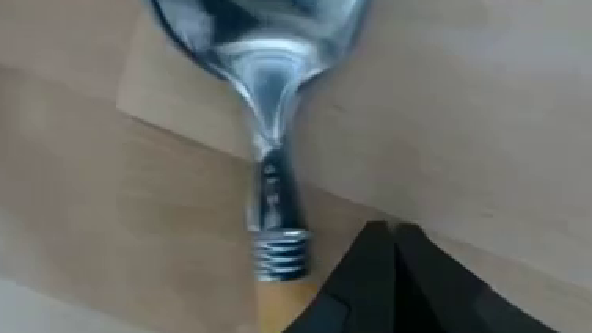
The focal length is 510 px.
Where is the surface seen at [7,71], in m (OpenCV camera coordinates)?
(-0.058, -0.019, 0.109)

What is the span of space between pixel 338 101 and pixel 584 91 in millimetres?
49

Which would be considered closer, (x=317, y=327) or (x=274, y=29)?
(x=317, y=327)

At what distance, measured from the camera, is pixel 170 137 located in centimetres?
10.8

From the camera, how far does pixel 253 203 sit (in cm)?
10.8

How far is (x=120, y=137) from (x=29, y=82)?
21 millimetres

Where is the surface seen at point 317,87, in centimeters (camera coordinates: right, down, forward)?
(0.5, -1.6, 10.2)

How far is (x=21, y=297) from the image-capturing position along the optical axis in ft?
0.41

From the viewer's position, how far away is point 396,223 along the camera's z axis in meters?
0.11

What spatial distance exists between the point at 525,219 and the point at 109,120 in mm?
89

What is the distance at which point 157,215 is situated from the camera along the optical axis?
0.373 feet

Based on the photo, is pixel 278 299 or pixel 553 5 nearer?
pixel 553 5

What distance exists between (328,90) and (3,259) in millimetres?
83

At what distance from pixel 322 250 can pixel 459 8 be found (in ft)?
0.19

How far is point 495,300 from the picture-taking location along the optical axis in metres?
0.07

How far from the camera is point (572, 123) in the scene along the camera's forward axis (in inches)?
3.85

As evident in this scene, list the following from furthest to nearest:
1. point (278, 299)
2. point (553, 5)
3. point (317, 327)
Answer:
point (278, 299), point (553, 5), point (317, 327)

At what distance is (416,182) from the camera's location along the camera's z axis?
0.10 meters

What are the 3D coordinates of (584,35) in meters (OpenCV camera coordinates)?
(0.056, -0.025, 0.093)

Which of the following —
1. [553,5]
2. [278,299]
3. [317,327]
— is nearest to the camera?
[317,327]

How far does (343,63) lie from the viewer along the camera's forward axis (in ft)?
0.33

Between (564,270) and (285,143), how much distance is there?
0.219 ft
